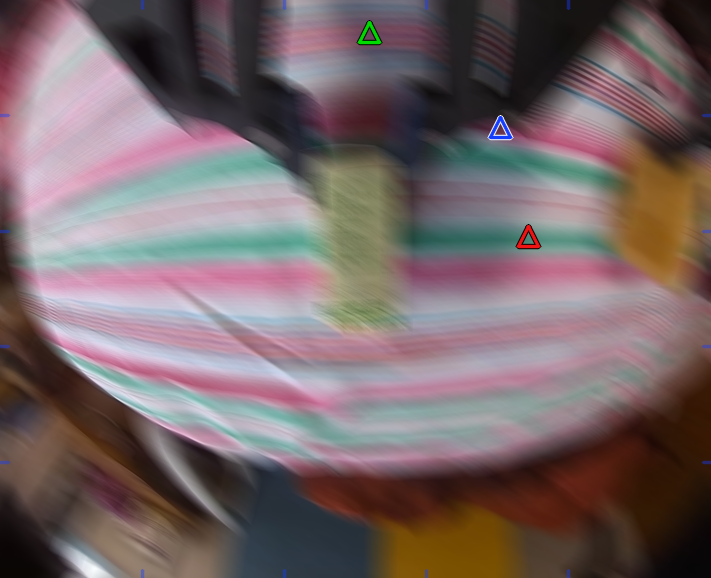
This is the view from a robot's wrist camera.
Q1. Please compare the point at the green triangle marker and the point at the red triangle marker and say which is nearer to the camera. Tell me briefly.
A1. The point at the green triangle marker is closer to the camera.

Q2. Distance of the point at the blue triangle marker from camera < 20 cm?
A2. yes

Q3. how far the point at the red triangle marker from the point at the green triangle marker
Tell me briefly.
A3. It comes to 14.1 cm.

